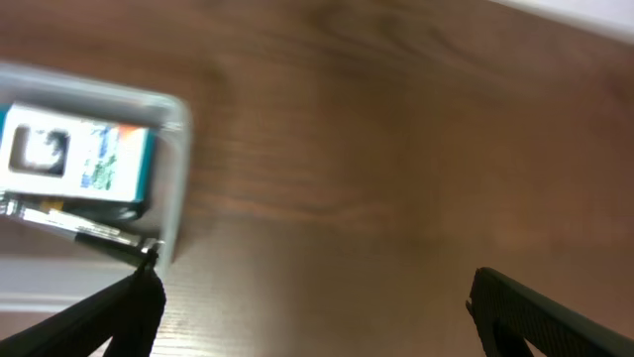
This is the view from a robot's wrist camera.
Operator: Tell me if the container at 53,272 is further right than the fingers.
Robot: no
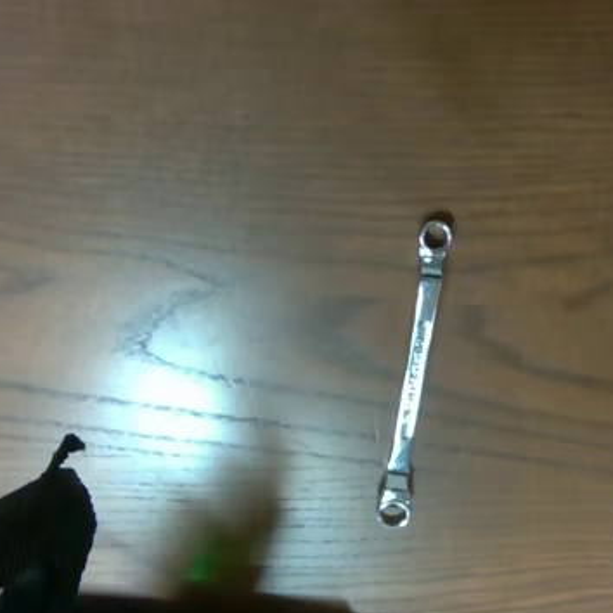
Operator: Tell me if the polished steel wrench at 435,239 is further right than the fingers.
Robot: yes
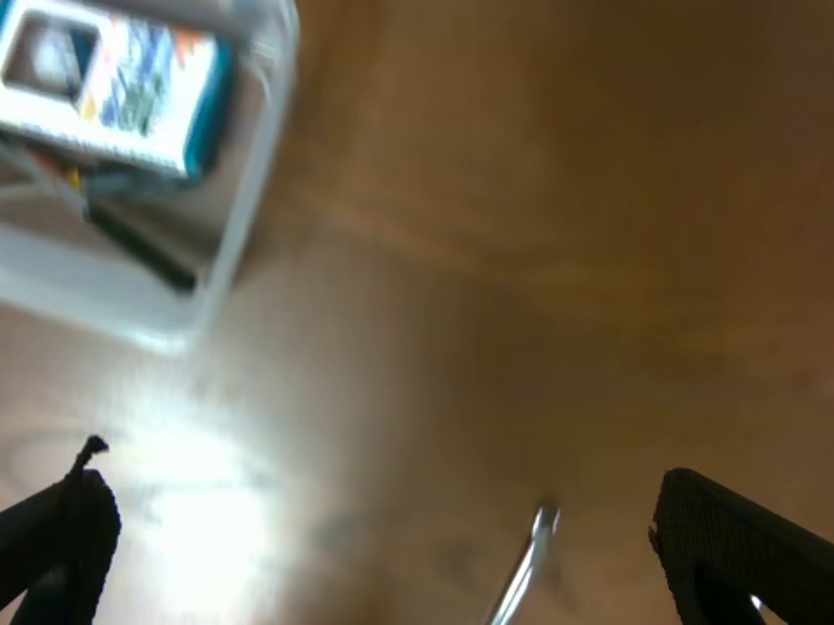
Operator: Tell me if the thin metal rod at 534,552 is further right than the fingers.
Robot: yes
